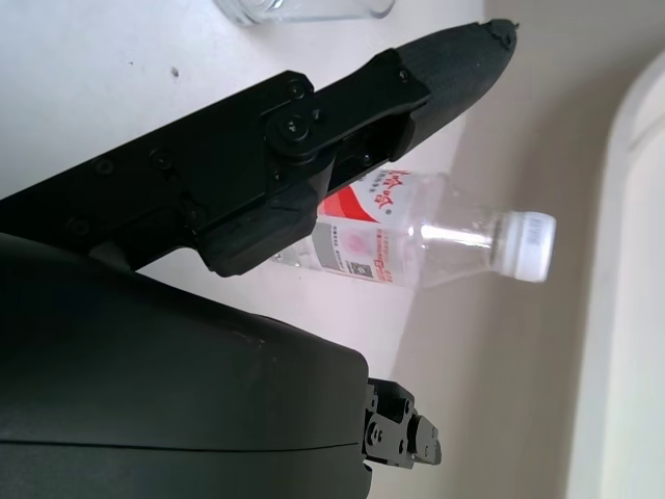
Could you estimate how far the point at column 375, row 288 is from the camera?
46.5 cm
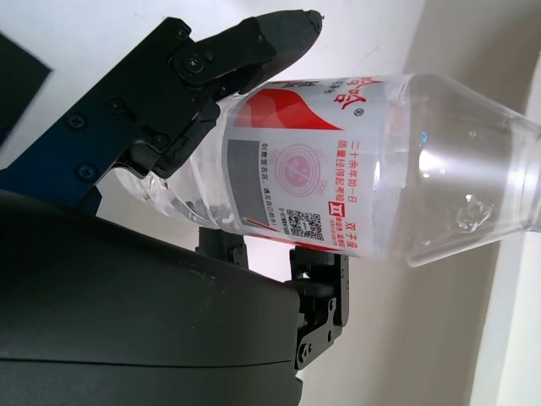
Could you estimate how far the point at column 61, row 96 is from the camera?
17.0 cm
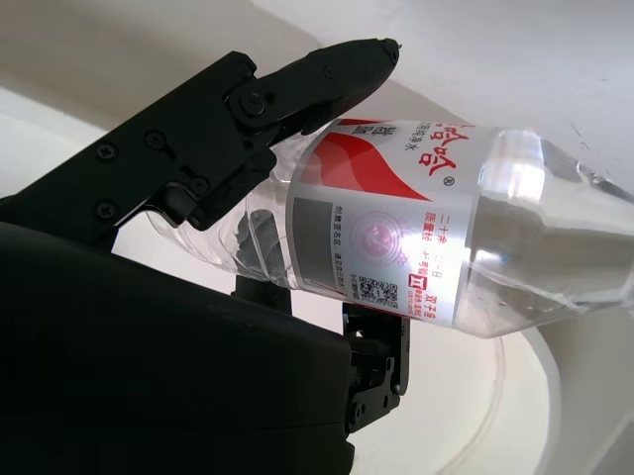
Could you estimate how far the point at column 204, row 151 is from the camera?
7.8 cm
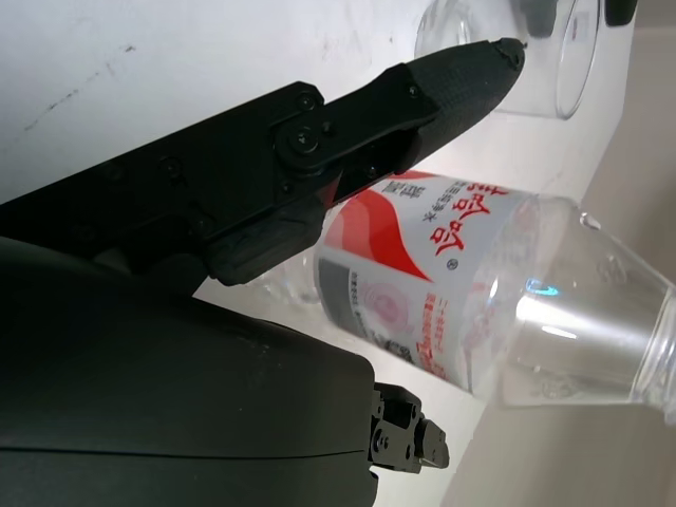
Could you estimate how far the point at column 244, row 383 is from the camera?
6.7 cm
